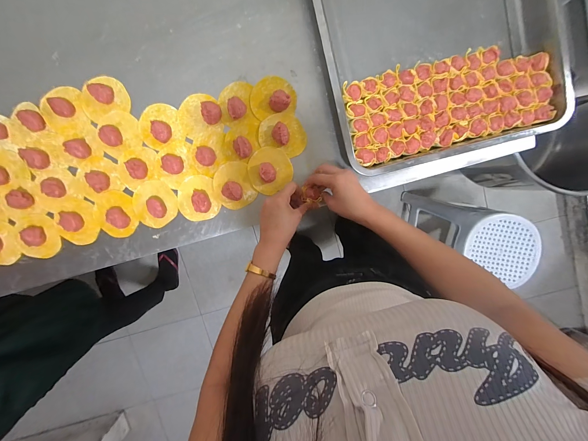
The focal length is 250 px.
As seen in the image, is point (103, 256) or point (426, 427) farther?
point (103, 256)

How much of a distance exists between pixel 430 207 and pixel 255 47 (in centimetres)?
90.5

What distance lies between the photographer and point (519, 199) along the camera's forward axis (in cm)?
132.3

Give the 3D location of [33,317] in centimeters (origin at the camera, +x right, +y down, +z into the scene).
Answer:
(-61.7, 23.0, 59.9)

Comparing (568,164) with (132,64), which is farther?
(568,164)

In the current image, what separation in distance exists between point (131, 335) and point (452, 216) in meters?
1.576

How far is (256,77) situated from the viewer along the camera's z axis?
462 millimetres

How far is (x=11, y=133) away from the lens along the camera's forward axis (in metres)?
0.450

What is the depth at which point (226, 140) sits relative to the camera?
46.8 centimetres

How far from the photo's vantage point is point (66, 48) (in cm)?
44.0

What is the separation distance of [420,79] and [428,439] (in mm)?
492

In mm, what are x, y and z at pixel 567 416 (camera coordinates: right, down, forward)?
(162, 116, 150)

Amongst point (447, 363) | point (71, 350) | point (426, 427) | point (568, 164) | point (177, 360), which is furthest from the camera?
point (177, 360)

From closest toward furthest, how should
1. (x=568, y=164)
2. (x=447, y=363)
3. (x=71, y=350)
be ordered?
(x=447, y=363), (x=71, y=350), (x=568, y=164)

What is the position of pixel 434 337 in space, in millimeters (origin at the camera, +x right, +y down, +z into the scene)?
(104, 87, 187)

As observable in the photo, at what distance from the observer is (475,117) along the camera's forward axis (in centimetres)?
44.7

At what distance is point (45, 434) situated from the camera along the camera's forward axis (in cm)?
106.1

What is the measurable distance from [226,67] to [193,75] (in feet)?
0.205

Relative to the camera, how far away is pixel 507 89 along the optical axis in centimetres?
44.1

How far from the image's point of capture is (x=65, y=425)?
115.0 centimetres

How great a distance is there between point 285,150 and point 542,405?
0.435m

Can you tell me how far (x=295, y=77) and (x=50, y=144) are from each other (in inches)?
18.08

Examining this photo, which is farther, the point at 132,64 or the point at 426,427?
the point at 132,64
